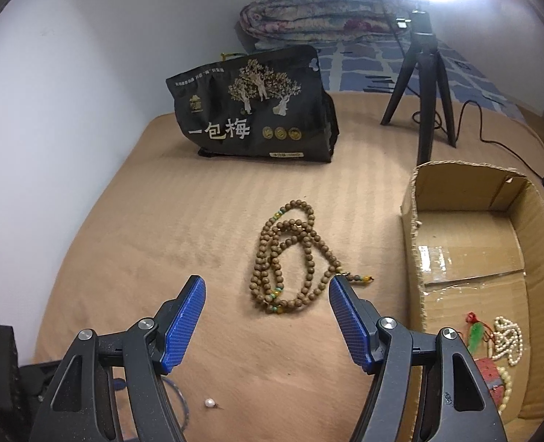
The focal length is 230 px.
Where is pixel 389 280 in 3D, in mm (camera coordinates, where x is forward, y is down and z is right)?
(174, 52, 103)

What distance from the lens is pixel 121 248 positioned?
28.7 cm

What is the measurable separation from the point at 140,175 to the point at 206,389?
15.52 inches

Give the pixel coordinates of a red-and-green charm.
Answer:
[474,334]

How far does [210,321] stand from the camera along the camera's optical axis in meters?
0.20

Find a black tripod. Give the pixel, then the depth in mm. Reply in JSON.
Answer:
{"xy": [425, 89], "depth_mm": 166}

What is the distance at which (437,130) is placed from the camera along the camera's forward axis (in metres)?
0.26

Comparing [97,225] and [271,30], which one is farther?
[271,30]

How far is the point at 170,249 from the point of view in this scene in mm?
261

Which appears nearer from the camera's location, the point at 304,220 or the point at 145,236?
the point at 304,220

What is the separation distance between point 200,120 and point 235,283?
0.779 feet

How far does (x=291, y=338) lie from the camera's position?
17.0 cm

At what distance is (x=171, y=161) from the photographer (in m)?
0.38

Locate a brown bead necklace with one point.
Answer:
(290, 258)

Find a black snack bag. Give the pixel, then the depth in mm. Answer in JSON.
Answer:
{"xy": [256, 108], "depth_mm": 254}

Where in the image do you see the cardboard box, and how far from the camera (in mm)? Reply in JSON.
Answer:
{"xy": [411, 210], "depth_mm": 144}

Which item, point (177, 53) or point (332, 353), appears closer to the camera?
point (332, 353)

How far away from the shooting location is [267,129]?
0.27m

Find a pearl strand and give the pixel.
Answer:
(506, 338)

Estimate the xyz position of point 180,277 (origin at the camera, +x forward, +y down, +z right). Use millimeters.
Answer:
(233, 64, -102)

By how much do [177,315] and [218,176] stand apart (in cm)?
25.9

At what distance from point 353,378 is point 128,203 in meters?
0.41

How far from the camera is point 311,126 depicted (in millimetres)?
237
